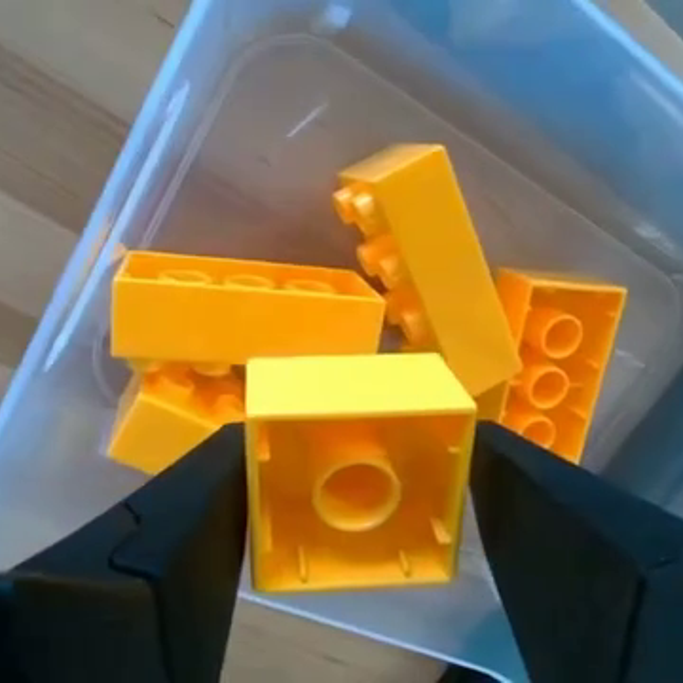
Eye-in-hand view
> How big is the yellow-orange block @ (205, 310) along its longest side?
6.3 centimeters
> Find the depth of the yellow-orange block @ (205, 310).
14.3 centimeters
